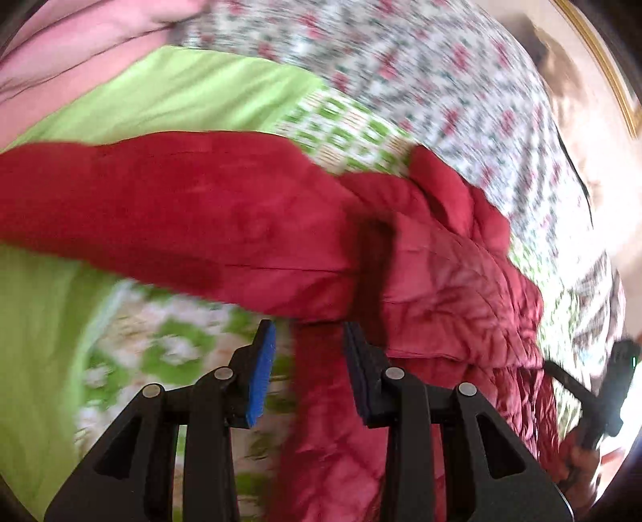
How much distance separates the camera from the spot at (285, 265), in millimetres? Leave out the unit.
165
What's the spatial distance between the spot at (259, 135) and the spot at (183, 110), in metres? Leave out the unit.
0.160
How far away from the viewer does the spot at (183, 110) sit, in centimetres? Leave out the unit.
26.3
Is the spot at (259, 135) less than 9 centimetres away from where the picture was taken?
no
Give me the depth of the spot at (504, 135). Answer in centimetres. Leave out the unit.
30.9
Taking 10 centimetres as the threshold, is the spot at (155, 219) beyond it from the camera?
yes
